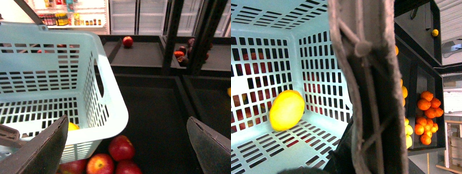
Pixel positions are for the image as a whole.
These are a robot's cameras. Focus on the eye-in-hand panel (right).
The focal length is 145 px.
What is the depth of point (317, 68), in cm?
30.5
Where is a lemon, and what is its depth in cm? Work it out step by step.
Pixel: (287, 110)
Edges: (278, 131), (295, 90)
Span in pixels = sqrt((295 - 278)^2 + (131 - 90)^2) = 44 px
Actual span: about 9.0 cm
Distance = focal length * actual span / span in pixels = 145 * 9.0 / 44 = 29.7 cm
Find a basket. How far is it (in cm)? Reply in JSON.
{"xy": [252, 29], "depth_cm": 26.1}
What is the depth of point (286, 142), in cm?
26.7
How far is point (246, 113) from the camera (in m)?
0.275
